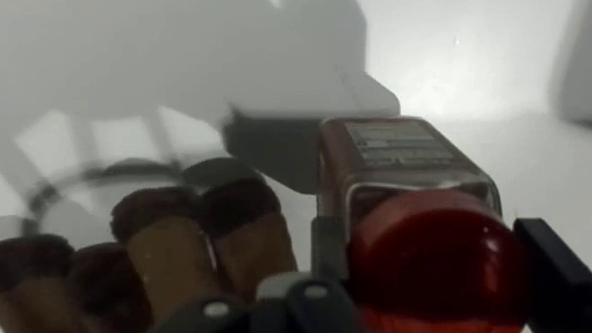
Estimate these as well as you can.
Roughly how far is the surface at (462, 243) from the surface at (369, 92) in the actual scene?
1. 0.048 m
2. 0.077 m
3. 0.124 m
3
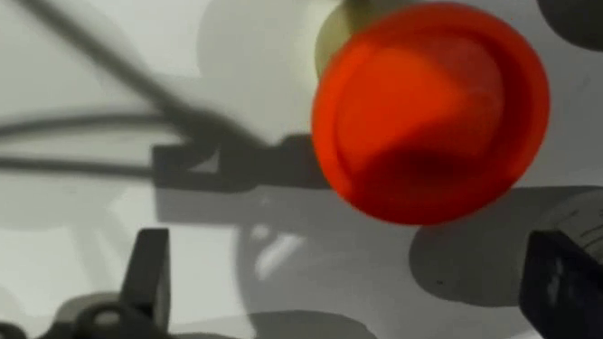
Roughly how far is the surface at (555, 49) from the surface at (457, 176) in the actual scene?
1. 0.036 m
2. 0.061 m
2
